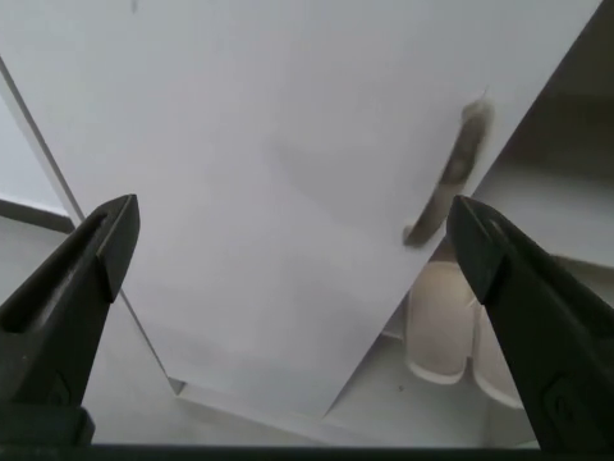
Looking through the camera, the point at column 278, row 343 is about 456 mm away.
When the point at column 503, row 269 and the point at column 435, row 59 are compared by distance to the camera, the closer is the point at column 503, row 269.
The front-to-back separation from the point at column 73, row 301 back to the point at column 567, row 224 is 287 mm.
